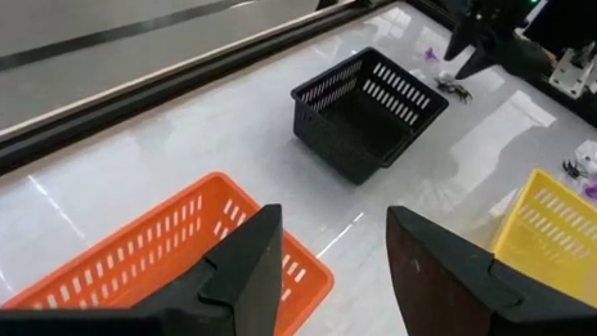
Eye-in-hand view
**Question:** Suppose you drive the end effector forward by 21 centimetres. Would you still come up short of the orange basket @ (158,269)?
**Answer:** No

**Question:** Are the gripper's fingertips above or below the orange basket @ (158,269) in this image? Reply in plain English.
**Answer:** The gripper's fingertips appear above the orange basket @ (158,269) in the image.

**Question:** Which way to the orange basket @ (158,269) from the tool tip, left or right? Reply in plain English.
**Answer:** With the gripper as reference, the orange basket @ (158,269) sits to the left.

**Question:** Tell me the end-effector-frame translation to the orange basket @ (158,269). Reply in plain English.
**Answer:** The TCP reaches the orange basket @ (158,269) after a tool-frame translation of 10.7 centimetres left, 12.0 centimetres down and 14.6 centimetres forward.

